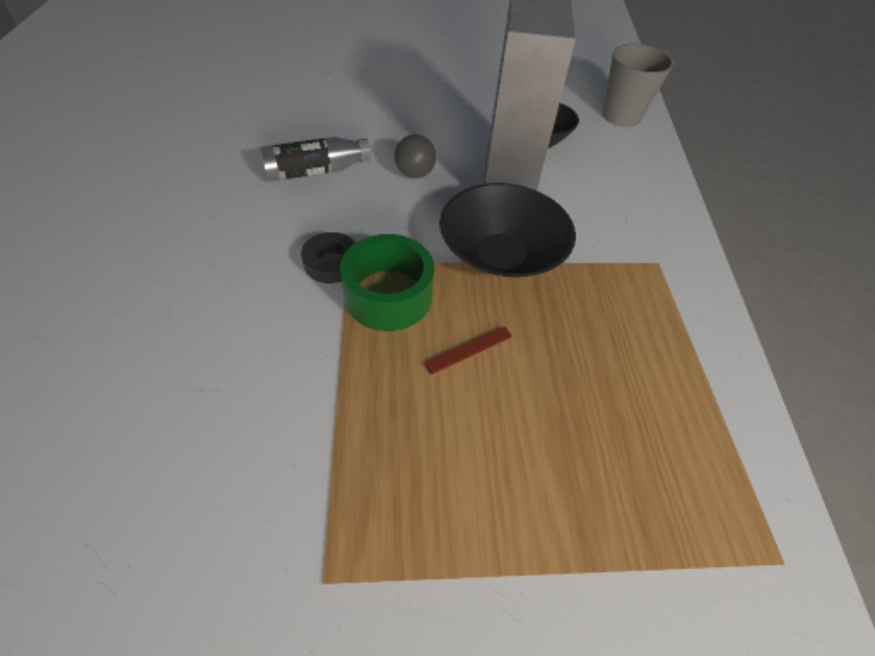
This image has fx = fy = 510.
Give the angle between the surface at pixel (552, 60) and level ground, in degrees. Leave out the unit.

90

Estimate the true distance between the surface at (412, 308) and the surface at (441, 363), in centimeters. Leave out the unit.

6.4

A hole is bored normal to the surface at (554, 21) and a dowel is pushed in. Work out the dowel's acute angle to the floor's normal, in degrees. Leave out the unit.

0

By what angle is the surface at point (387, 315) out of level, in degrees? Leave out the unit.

90

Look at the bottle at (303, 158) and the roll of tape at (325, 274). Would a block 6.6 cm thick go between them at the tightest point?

Yes

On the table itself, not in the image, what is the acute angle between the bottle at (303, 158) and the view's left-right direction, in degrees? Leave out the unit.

18

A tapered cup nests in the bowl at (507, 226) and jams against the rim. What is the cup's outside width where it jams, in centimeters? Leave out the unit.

14.9

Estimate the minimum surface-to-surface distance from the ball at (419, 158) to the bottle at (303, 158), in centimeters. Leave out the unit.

3.2

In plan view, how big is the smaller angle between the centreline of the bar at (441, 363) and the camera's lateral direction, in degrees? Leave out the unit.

30

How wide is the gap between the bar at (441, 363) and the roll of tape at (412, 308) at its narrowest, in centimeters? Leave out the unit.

5.0

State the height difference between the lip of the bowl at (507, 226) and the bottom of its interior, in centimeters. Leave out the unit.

4.0

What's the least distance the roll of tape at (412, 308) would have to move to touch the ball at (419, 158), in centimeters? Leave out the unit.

14.9

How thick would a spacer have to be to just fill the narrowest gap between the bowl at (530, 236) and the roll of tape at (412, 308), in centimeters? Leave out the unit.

2.5

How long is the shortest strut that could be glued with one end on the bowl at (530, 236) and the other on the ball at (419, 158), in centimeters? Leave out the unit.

8.0

